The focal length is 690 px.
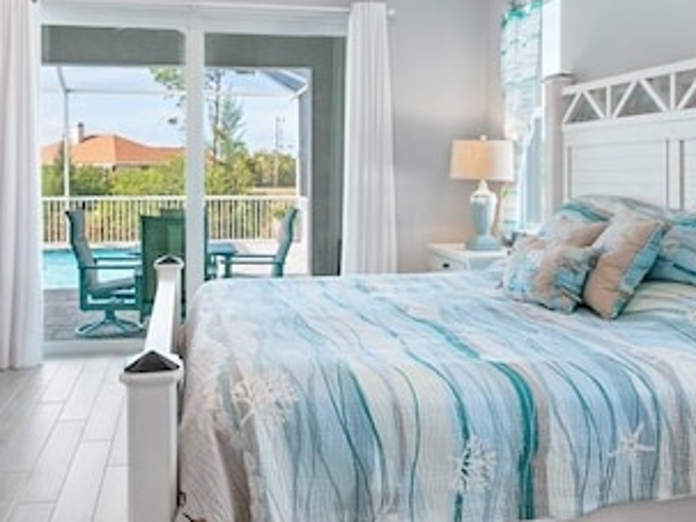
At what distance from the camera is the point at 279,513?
64.5 inches

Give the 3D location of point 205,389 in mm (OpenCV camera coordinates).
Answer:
(-351, 306, 1732)

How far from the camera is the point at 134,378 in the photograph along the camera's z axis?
1.46 metres

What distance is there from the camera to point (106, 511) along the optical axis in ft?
8.34

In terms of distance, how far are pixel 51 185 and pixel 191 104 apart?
105 cm

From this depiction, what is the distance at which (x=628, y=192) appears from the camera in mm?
3264

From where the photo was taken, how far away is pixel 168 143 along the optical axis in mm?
4561

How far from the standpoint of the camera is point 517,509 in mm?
1821

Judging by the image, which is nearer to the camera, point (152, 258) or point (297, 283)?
point (297, 283)

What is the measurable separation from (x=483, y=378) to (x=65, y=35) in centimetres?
377

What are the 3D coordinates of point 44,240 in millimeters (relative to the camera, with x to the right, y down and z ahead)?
(-1967, -145, 4425)

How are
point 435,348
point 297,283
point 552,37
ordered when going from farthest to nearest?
point 552,37
point 297,283
point 435,348

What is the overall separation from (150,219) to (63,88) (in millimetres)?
1033

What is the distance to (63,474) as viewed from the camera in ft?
9.25

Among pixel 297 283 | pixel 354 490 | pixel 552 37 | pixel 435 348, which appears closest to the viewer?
pixel 354 490

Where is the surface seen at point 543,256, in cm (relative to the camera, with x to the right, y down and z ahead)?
(75, -3, 272)

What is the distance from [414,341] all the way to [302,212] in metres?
2.87

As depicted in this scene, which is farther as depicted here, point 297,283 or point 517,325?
point 297,283

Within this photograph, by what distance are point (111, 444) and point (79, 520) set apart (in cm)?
65

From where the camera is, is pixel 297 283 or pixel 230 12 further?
pixel 230 12

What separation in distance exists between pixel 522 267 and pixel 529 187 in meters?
1.78

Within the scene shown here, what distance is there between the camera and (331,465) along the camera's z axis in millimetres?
1693

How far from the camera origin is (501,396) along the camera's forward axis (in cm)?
180
